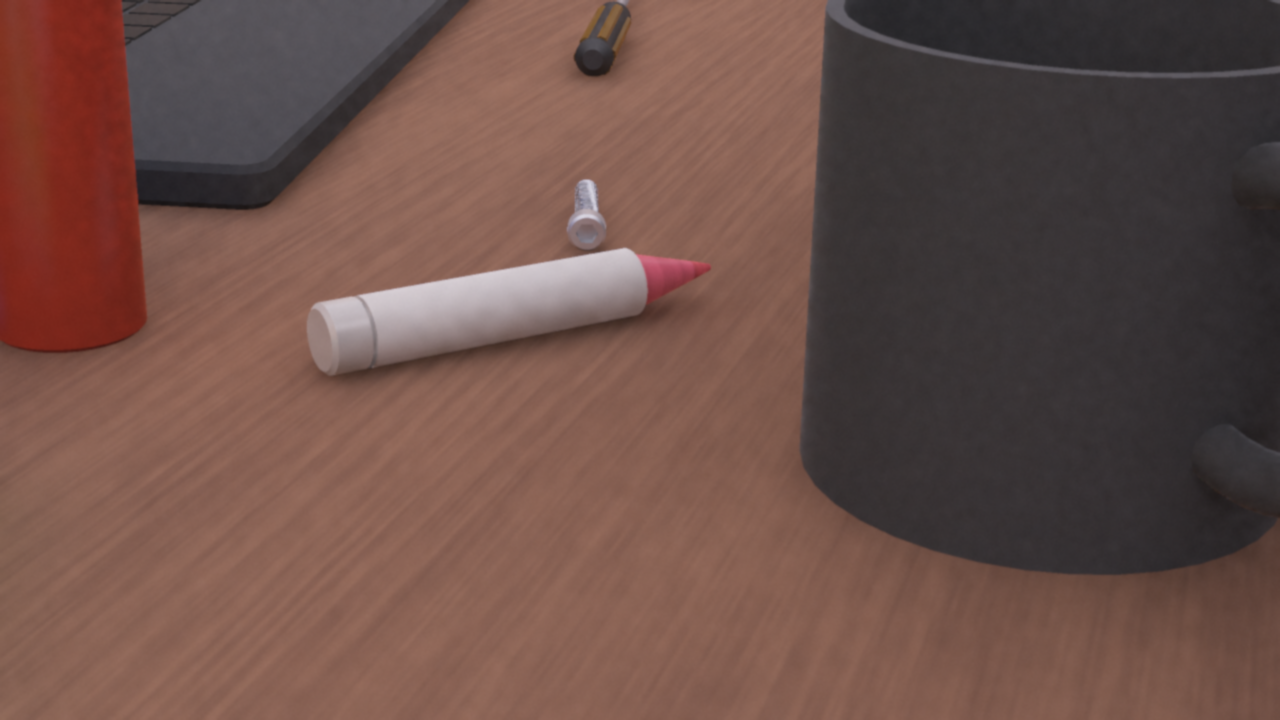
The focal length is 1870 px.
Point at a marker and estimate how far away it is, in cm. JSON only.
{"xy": [488, 308], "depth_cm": 38.6}
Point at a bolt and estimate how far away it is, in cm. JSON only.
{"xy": [586, 218], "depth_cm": 45.0}
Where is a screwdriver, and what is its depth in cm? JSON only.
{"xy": [603, 38], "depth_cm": 61.7}
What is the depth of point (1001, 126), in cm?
28.3
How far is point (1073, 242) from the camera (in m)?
0.29
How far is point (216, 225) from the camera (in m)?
0.47
